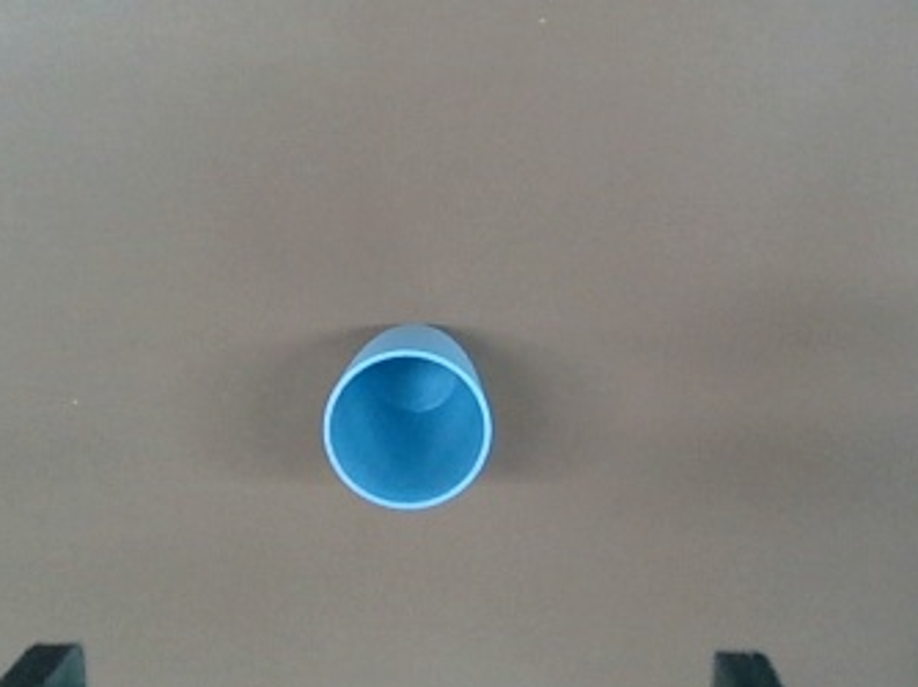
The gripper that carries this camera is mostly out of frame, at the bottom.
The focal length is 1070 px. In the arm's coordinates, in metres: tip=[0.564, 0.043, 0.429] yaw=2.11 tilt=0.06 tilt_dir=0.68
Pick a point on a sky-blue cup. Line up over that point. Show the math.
Sky-blue cup: at (408, 416)
Going straight down, the gripper lands at: (445, 262)
Gap right in the image ≈ -0.023 m
Gap up in the image ≈ -0.085 m
Image right, in the arm's axes = (cos(yaw), sin(yaw)) = (cos(2.11), sin(2.11)) = (-0.513, 0.858)
Image up, in the arm's axes = (-sin(yaw), cos(yaw)) = (-0.858, -0.513)
Move = gap right × image right + gap up × image up = -0.023 × (-0.513, 0.858) + (-0.085) × (-0.858, -0.513) = (0.085, 0.024) m
Goal = tip + move = (0.564, 0.043) + (0.085, 0.024) = (0.649, 0.067) m
Length of the move = √(0.085² + 0.024²) = 0.088 m
Lined up before the move (within 0.02 m)? 0.088 ≥ 0.02, so no
